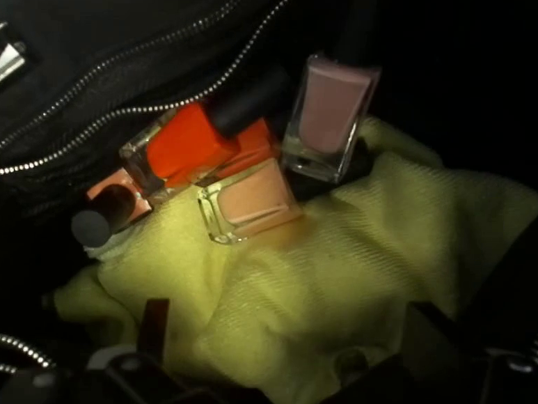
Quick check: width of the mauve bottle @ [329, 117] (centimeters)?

2.5 cm

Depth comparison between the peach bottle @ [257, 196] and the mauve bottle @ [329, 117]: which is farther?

The peach bottle

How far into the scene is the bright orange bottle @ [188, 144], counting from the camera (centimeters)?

20.9 cm

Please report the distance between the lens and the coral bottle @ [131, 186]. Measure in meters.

0.229 m

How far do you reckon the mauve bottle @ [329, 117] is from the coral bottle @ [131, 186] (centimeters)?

8.9 cm

